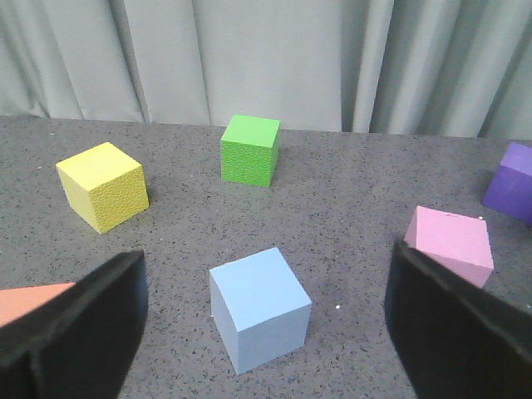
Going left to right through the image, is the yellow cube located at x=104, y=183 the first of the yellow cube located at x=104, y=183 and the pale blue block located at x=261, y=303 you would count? yes
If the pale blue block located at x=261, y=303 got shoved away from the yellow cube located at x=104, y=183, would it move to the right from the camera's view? yes
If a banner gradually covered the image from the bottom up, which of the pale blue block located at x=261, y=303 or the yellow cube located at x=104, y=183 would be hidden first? the pale blue block
